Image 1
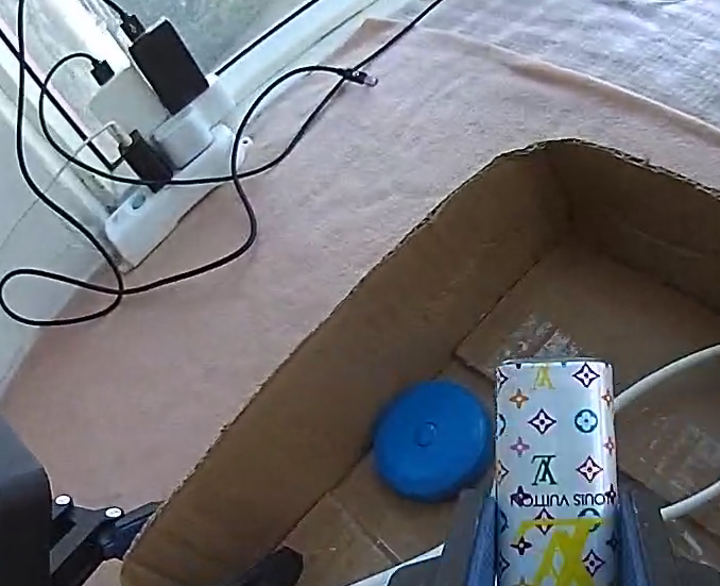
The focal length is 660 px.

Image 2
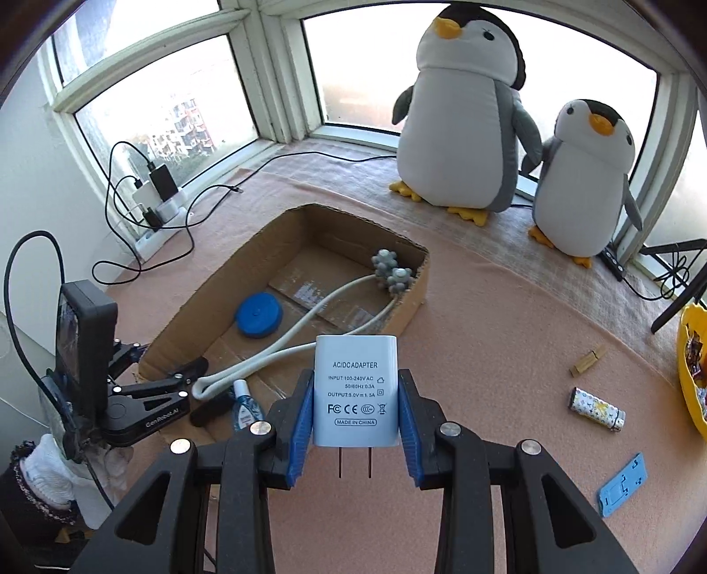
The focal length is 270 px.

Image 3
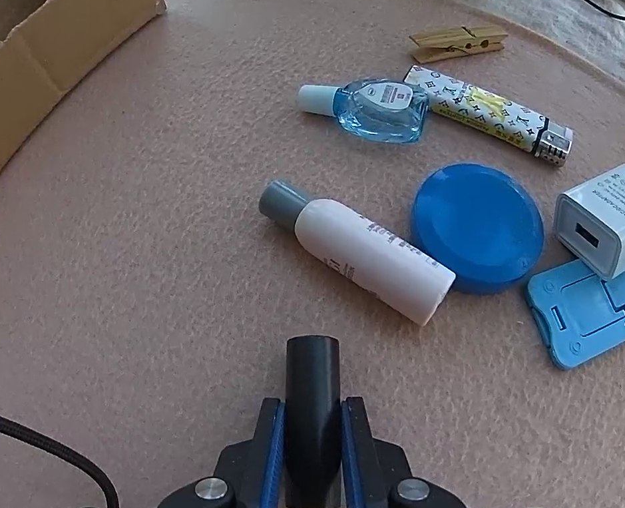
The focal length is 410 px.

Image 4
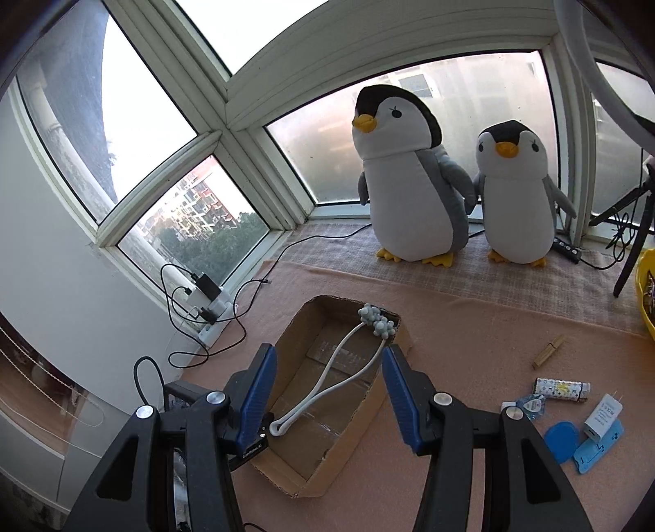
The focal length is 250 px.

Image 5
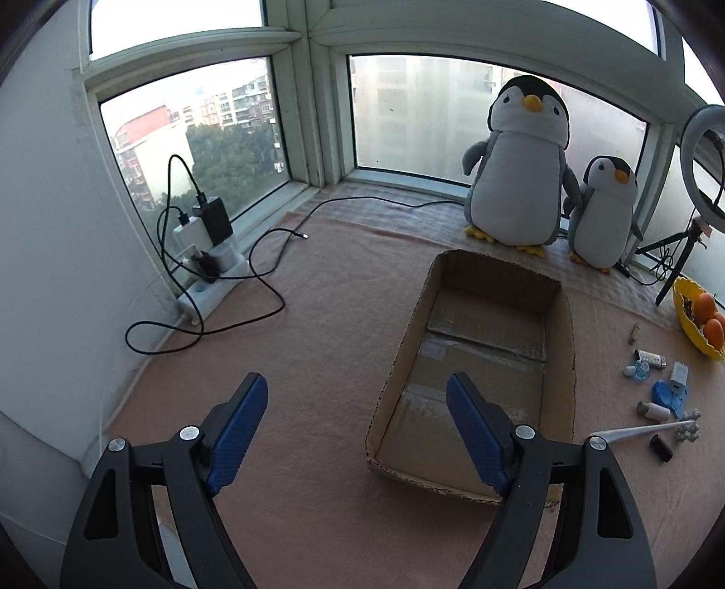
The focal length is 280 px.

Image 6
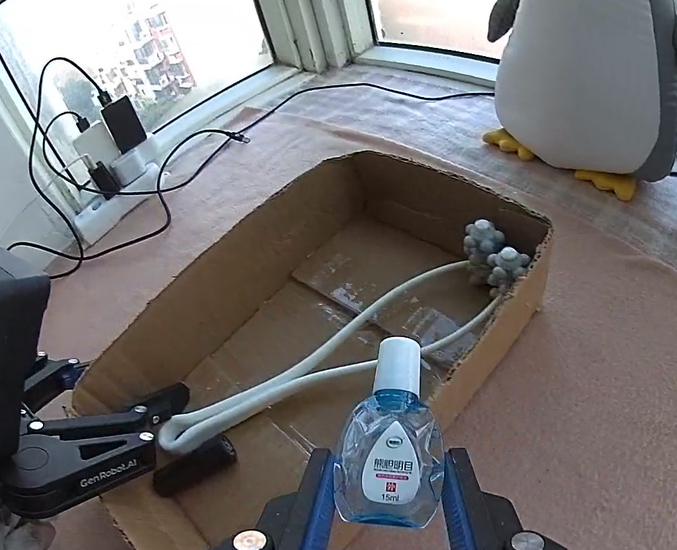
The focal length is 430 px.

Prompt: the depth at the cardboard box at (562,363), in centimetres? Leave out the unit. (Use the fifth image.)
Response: 23.0

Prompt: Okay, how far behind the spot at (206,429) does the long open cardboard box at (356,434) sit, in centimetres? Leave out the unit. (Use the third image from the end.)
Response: 20.3

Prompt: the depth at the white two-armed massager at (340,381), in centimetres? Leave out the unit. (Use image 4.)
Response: 34.9

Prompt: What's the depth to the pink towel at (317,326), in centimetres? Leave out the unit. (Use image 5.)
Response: 34.1

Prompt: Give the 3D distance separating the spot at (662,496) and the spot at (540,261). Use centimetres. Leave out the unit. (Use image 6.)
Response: 14.3

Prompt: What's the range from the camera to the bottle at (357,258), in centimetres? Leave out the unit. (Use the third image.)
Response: 13.1

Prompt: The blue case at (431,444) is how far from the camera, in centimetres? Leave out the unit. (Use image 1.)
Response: 25.5

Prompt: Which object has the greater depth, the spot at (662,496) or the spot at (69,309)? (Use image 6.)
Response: spot at (69,309)

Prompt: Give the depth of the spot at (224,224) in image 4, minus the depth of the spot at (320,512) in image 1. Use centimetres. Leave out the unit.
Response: 38.3

